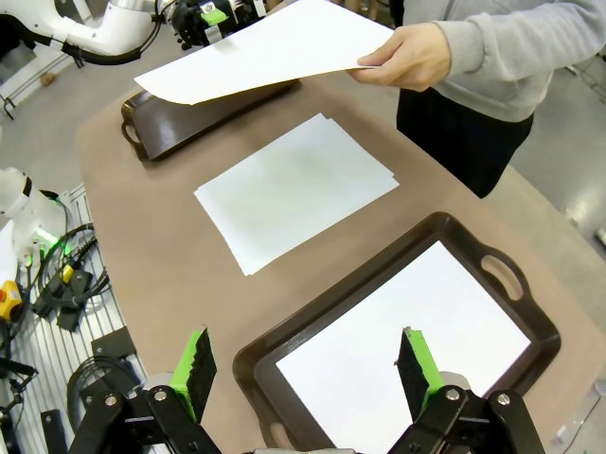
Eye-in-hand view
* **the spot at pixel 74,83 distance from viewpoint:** 2.605 m
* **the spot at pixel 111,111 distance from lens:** 0.789 m
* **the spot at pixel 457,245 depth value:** 0.481 m
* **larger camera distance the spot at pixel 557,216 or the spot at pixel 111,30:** The spot at pixel 557,216
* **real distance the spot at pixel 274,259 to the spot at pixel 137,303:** 0.239 m
